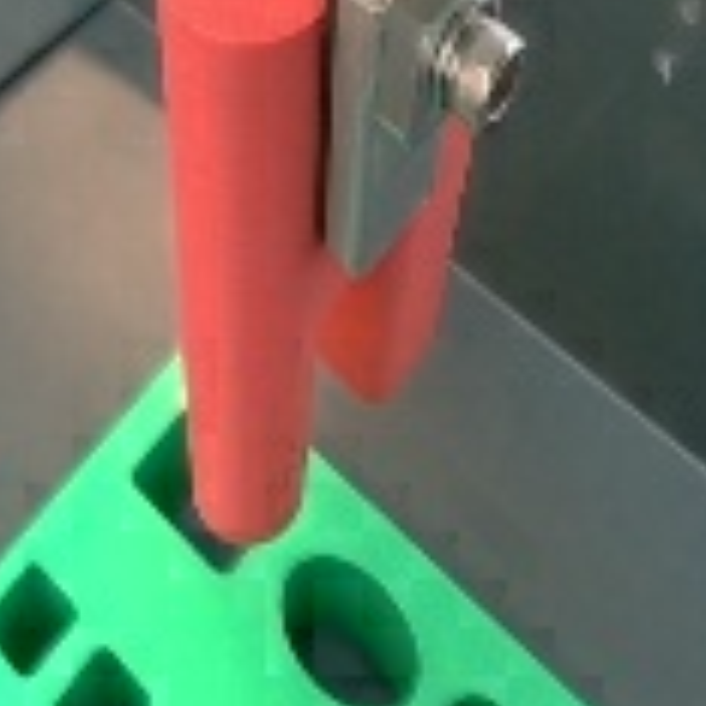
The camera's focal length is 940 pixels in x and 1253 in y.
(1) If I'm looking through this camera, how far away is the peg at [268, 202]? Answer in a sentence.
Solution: It's 0.127 meters away.
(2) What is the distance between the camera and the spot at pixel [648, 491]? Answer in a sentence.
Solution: The depth is 0.444 meters.
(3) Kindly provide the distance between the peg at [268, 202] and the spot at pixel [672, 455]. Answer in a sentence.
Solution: My estimate is 0.367 meters.
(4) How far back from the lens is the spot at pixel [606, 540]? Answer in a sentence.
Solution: The spot at pixel [606, 540] sits about 0.431 meters away.
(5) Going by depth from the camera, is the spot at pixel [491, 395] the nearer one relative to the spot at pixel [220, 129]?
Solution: No.
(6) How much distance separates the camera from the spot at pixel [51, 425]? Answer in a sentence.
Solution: It's 0.435 meters away.
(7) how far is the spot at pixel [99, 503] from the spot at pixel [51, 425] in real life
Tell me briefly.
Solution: Just about 0.086 meters.
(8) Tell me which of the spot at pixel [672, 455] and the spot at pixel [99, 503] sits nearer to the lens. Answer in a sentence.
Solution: That's the spot at pixel [99, 503].
